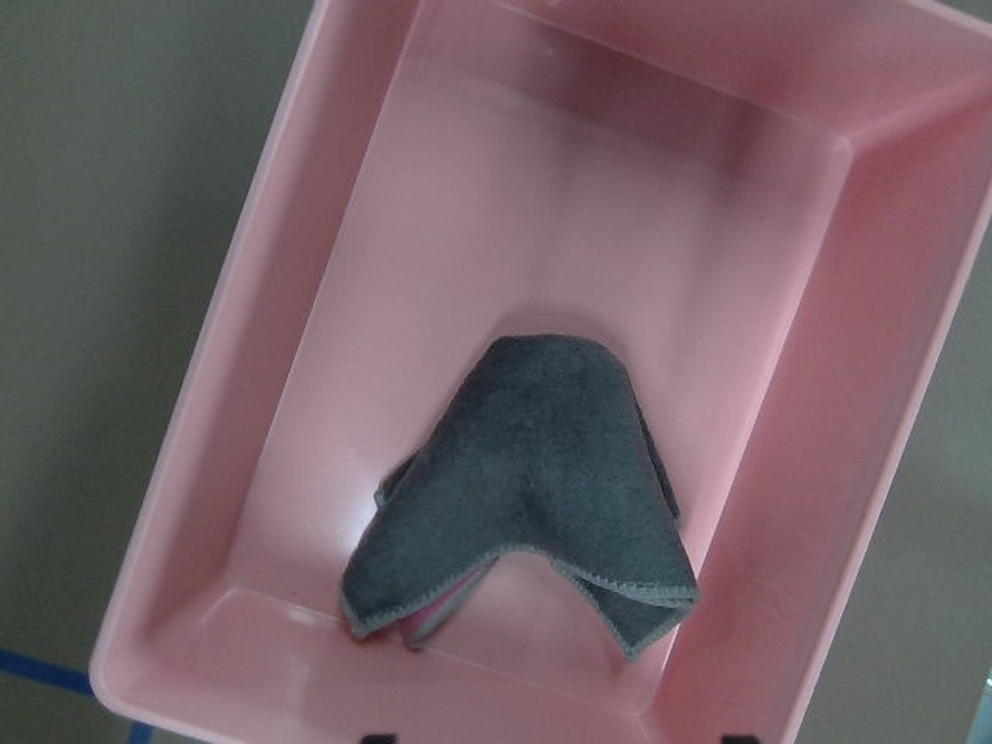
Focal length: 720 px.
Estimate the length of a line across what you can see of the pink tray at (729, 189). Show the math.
Physical size ≈ 24.3 cm
Edge pixels: (229, 257), (888, 480)
Apparent size = √((888 - 229)² + (480 - 257)²) = 696 px
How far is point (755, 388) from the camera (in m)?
0.35
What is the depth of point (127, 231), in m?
0.34
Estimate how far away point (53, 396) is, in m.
0.34
